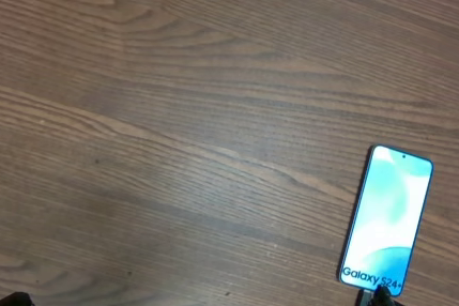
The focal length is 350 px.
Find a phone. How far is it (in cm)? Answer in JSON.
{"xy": [395, 184], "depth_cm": 38.2}
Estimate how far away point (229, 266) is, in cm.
36.8
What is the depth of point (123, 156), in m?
0.357
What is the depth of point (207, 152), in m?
0.367
